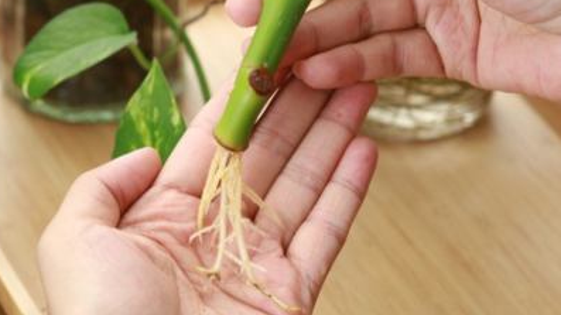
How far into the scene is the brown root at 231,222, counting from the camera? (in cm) Roughly 83.0 centimeters from the viewpoint.
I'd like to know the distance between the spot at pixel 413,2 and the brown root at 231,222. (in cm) They're about 14.1 centimeters apart.
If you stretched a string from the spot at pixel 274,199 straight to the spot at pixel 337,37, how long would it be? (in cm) Best guess: 8.2 centimeters.
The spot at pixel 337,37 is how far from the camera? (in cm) It's 90.7 centimeters away.
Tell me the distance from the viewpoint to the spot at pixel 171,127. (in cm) 88.7 centimeters, roughly.
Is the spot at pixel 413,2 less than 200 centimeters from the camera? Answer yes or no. Yes
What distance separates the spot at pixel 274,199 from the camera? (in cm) The camera is 86.0 centimeters from the spot at pixel 274,199.
